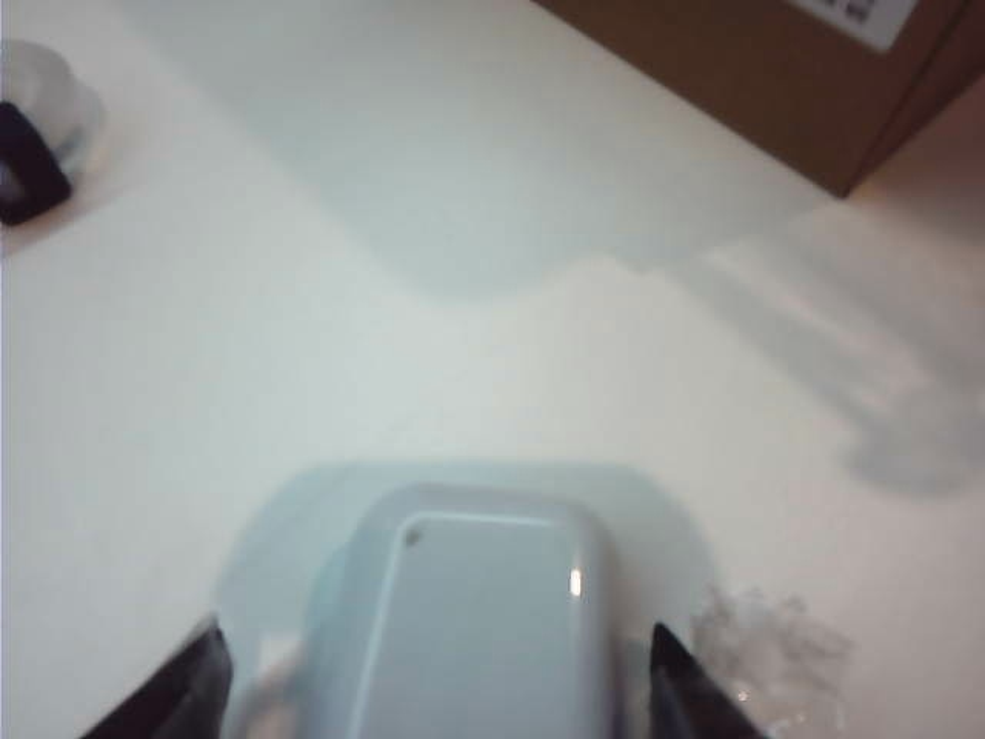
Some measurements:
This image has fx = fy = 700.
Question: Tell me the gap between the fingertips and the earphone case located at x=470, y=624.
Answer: 0.2 in

